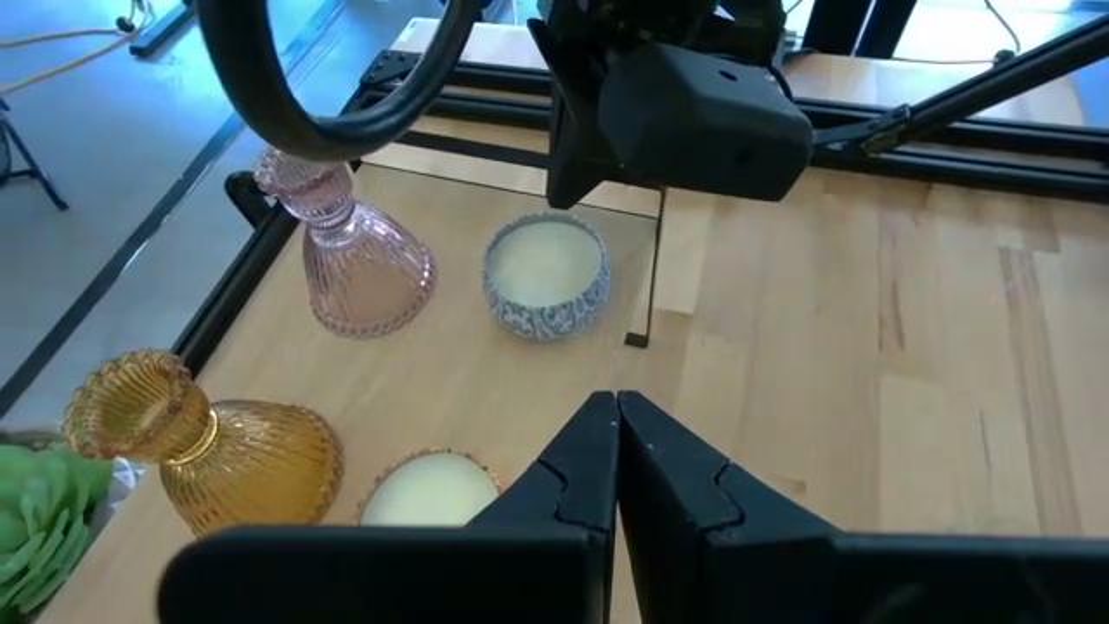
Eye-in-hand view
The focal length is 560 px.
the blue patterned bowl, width 2.4 inches.
